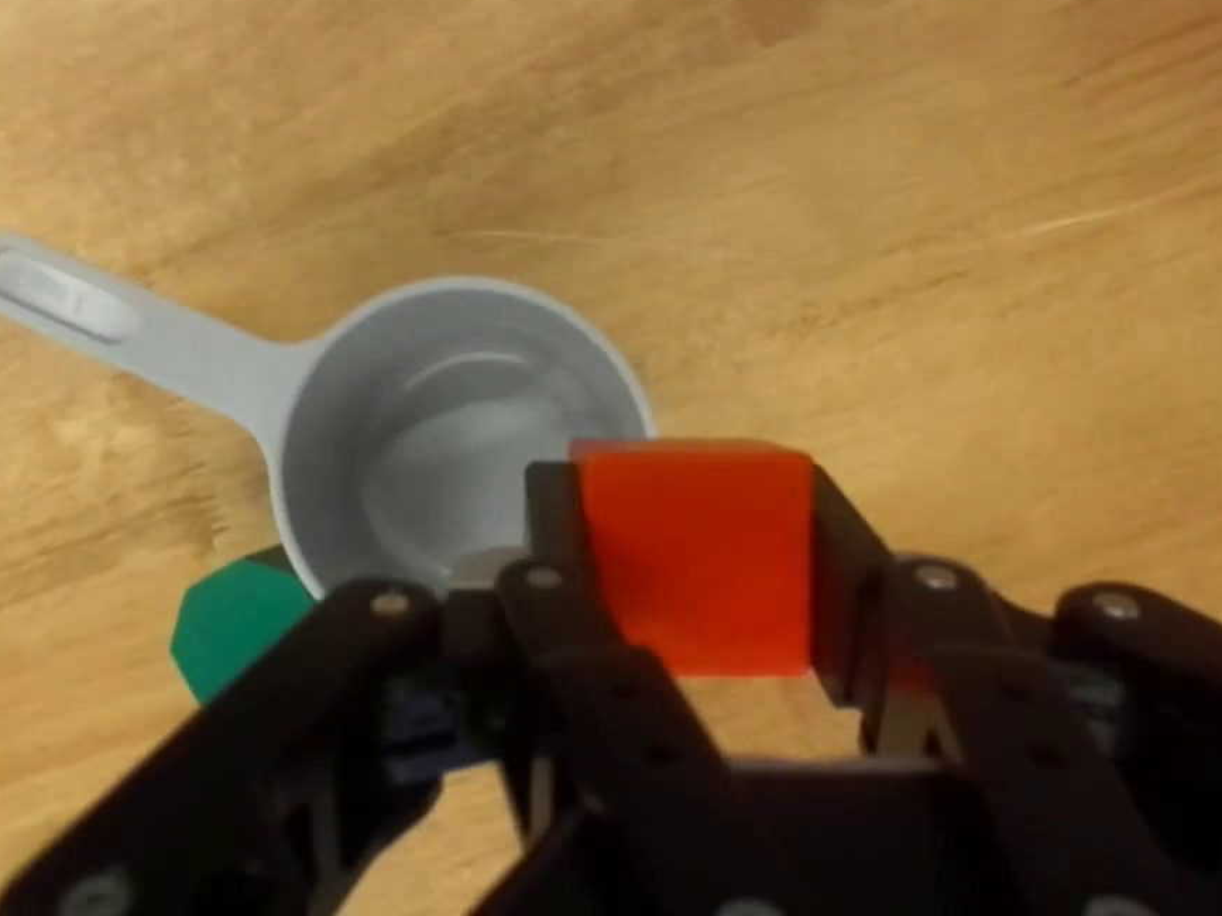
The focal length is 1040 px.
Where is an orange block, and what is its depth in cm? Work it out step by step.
Pixel: (699, 504)
Edge pixels: (692, 441), (692, 673)
Span in the image = 673 − 441 = 232 px
True span ≈ 3.3 cm
Depth = focal length × true span / span in the image = 1040 × 3.3 / 232 = 14.8 cm
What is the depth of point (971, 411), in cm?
27.6
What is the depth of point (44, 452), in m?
0.296
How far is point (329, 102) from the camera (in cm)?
29.2
